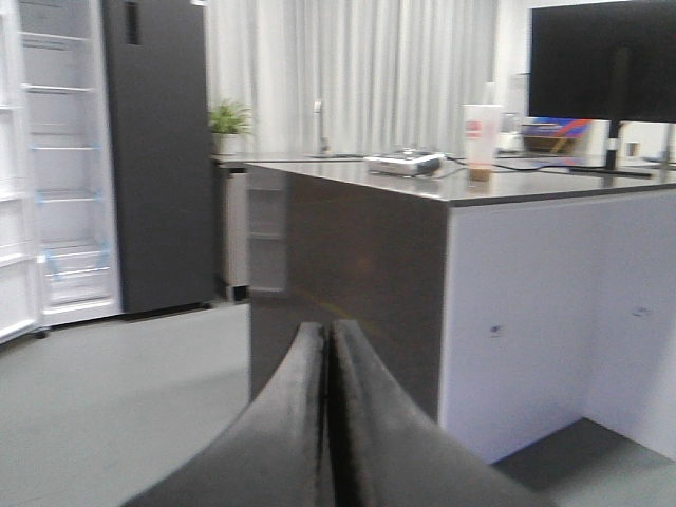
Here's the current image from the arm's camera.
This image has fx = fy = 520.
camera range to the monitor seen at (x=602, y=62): 1.6 m
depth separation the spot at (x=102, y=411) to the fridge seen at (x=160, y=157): 0.8 m
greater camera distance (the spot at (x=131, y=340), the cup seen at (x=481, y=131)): the spot at (x=131, y=340)
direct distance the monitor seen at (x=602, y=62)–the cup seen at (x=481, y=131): 0.7 m
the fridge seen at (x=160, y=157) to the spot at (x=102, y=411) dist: 1.3 m
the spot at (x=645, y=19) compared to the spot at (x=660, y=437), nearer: the spot at (x=645, y=19)
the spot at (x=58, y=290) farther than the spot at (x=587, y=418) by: 0.7 m
